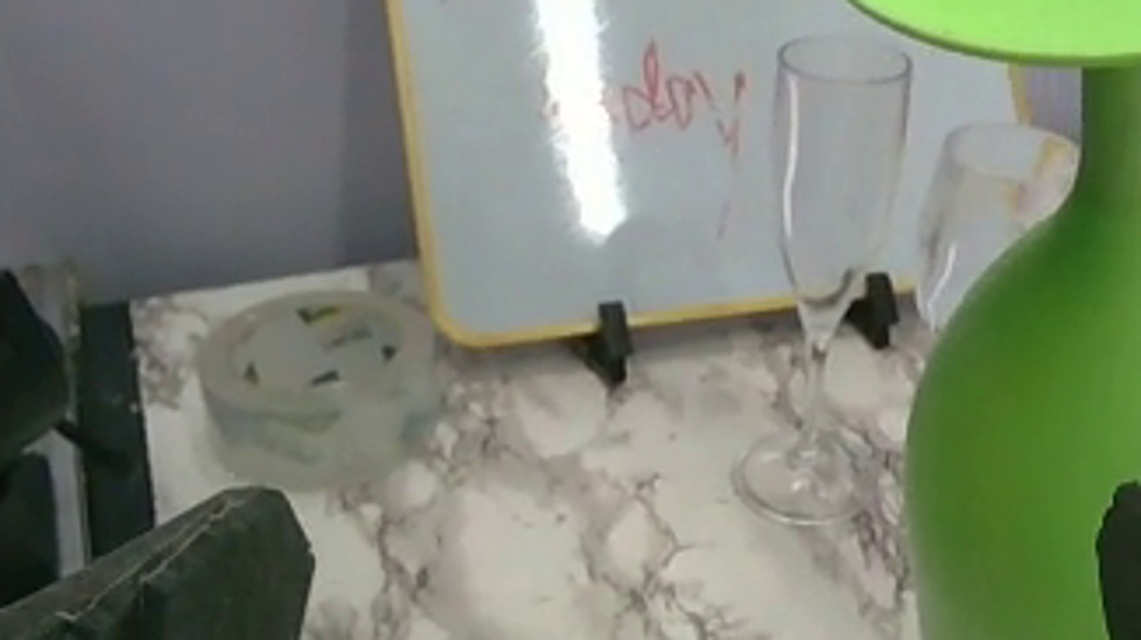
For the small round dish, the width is 10.8 centimetres.
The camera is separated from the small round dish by 64.2 centimetres.
